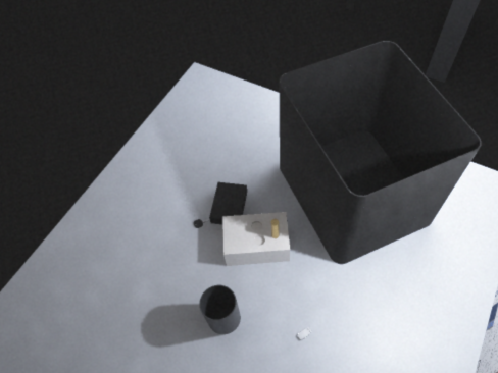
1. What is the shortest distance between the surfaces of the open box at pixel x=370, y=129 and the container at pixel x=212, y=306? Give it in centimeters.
27
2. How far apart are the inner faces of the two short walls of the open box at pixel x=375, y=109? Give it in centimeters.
36
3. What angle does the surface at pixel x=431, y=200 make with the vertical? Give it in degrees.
0
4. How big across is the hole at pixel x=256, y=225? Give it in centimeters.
3
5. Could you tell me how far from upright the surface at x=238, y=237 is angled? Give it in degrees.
90
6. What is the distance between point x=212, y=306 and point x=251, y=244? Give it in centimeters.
18
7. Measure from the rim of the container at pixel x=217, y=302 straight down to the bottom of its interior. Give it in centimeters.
12
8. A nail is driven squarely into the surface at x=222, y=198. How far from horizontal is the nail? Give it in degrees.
90
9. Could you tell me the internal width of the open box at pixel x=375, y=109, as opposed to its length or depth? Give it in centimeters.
31
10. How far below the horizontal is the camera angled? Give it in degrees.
56
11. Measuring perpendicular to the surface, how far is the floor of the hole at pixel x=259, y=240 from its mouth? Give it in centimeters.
1
